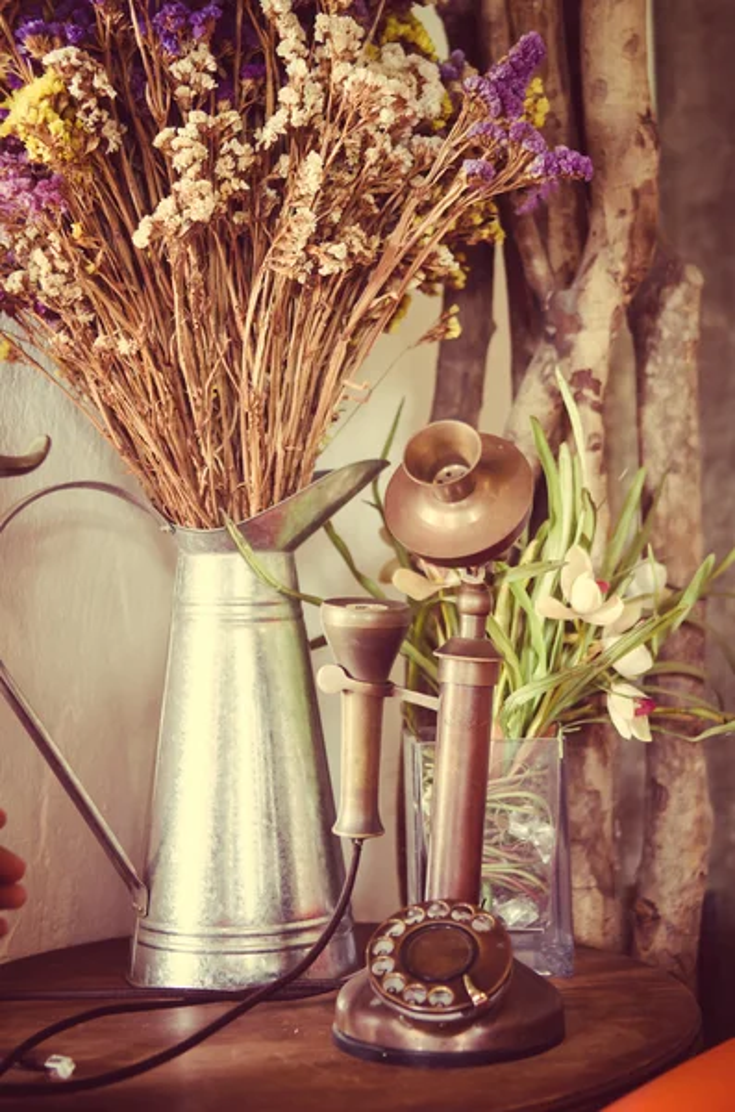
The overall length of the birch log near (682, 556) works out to 17.5 in.
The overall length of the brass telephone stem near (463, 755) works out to 6.0 in.
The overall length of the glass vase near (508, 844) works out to 6.0 in.
